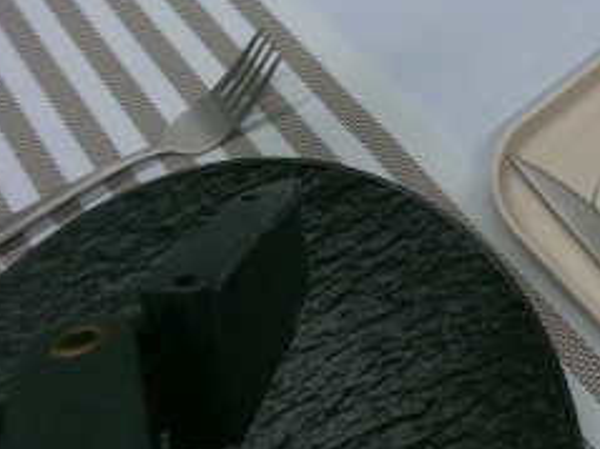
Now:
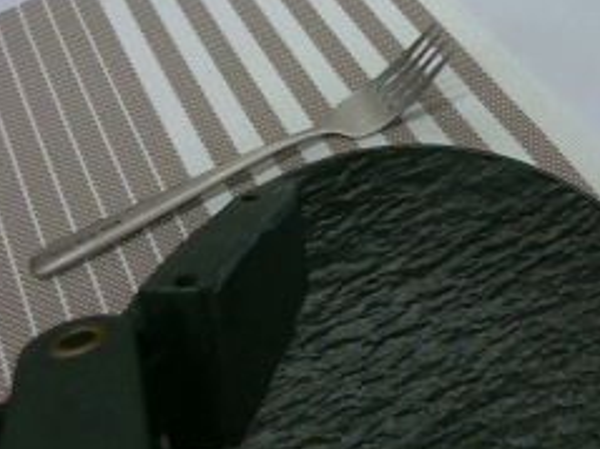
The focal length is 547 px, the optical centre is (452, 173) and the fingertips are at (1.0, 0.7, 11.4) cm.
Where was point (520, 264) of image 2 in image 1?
[355, 274]
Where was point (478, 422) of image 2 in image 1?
[314, 443]
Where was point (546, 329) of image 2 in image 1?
[382, 339]
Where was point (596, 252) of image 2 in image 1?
[427, 254]
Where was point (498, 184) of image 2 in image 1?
[328, 193]
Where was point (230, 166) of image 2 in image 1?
[57, 197]
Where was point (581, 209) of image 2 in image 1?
[410, 211]
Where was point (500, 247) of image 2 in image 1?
[335, 257]
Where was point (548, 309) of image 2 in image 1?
[384, 317]
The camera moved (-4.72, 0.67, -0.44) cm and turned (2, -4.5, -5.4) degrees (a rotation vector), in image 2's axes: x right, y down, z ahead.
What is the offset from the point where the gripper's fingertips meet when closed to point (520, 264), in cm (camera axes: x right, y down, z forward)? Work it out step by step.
Match in image 1: (355, 274)
Lens distortion: small
With the camera's turn undone = (355, 274) rotated by (-2, 4.5, 5.4) degrees = (388, 285)
Parallax in x = 388 − 520 = -132 px
Pixels from centre = 388 − 452 = -64 px
Depth = (focal length × move right − pixels from centre × move ahead) / parallax = (547 × (-4.72) − (-64) × (-0.44)) / (-132) = (-2581.84 − 28.16) / (-132) = -2610 / (-132) = 19.8 cm
Right of the camera = (x − centre x) × depth / focal length = (520 − 452) × 19.8 / 547 = 2.5 cm
Down from the camera = (y − centre y) × depth / focal length = (264 − 173) × 19.8 / 547 = 3.3 cm
From the fingertips = (right, down, depth) − fingertips = (2.5, 3.3, 19.8) − (1.0, 0.7, 11.4) = (1.5, 2.6, 8.4) cm
Would closing now pinch that exact spot? no
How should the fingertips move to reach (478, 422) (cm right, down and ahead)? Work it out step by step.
Match in image 1: (314, 443)
Lens distortion: small
With the camera's turn undone = (314, 443) rotated by (-2, 4.5, 5.4) degrees = (331, 450)
Parallax in x = 331 − 478 = -147 px
Pixels from centre = 331 − 452 = -121 px
Depth = (focal length × move right − pixels from centre × move ahead) / parallax = (547 × (-4.72) − (-121) × (-0.44)) / (-147) = (-2581.84 − 53.24) / (-147) = -2635.08 / (-147) = 17.9 cm
Right of the camera = (x − centre x) × depth / focal length = (478 − 452) × 17.9 / 547 = 0.9 cm
Down from the camera = (y − centre y) × depth / focal length = (422 − 173) × 17.9 / 547 = 8.1 cm
From the fingertips = (right, down, depth) − fingertips = (0.9, 8.1, 17.9) − (1.0, 0.7, 11.4) = (-0.1, 7.4, 6.5) cm
Would closing now pinch that exact spot? no
